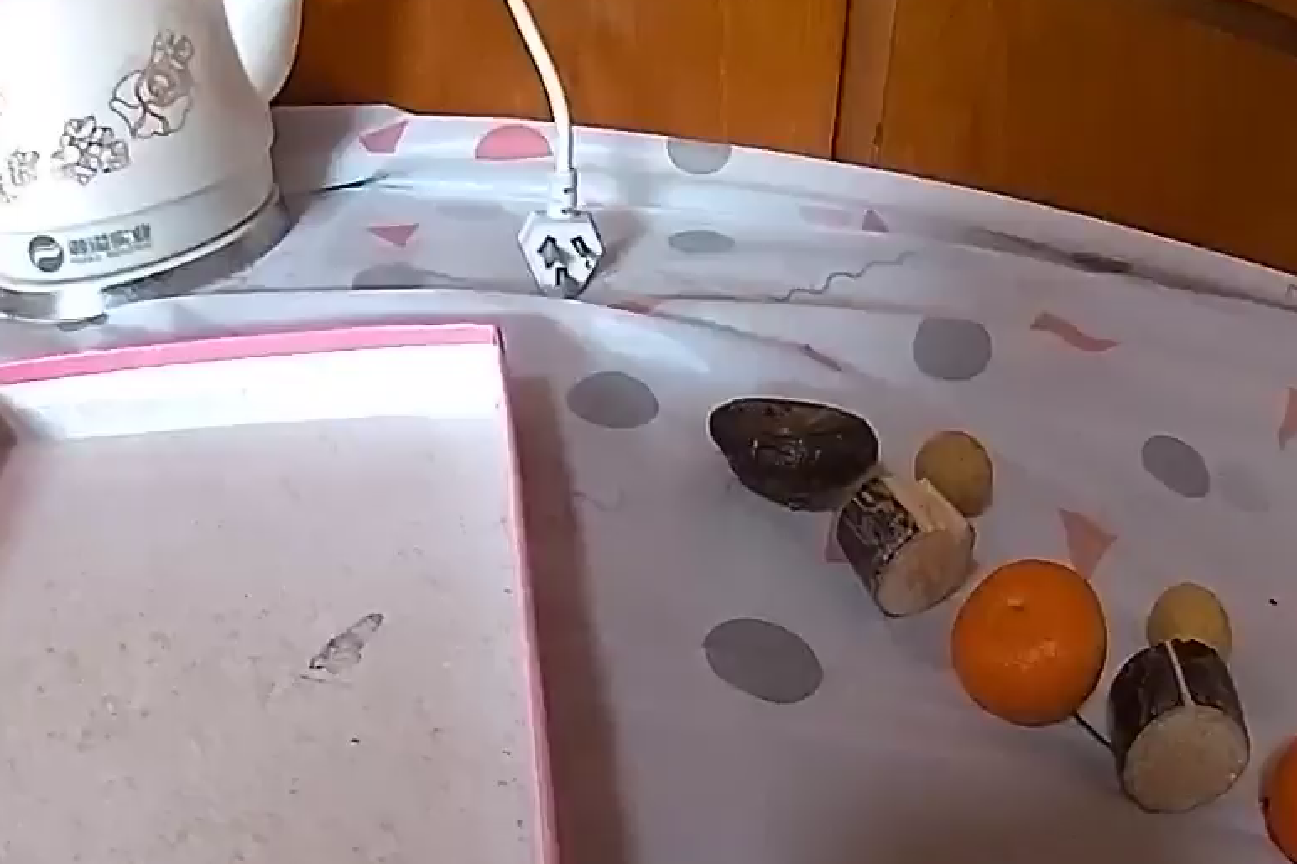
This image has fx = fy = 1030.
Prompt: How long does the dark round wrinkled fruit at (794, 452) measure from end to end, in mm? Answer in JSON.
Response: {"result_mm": 46}

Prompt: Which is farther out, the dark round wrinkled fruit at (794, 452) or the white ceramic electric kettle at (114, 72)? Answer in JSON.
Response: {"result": "white ceramic electric kettle"}

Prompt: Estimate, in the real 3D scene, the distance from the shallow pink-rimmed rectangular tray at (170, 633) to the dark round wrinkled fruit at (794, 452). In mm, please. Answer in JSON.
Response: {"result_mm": 176}

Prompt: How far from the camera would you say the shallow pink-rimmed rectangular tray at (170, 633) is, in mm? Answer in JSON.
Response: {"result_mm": 255}

